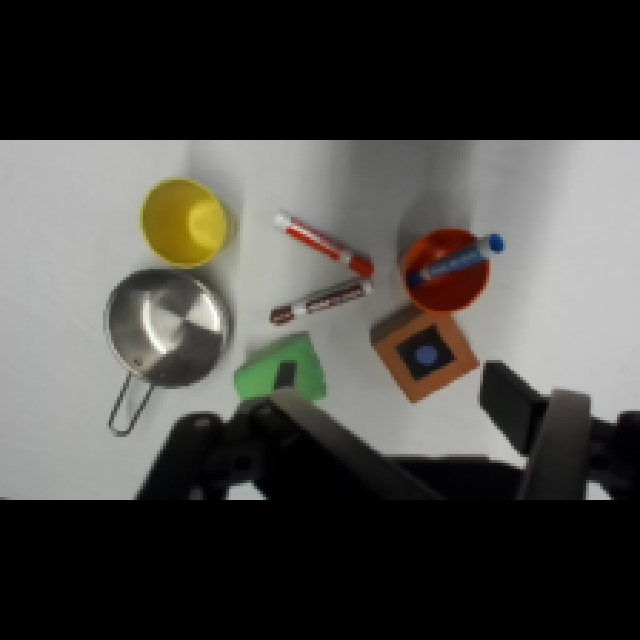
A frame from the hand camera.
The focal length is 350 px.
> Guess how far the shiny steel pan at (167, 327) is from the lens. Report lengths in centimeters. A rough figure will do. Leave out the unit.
43
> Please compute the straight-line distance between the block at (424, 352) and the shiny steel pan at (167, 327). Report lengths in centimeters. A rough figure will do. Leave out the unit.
31
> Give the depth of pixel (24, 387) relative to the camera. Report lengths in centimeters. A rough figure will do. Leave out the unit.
47
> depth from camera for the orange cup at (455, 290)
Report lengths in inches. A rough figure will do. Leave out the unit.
14
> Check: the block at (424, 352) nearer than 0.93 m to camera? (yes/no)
yes
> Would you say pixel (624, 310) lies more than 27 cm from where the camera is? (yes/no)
yes
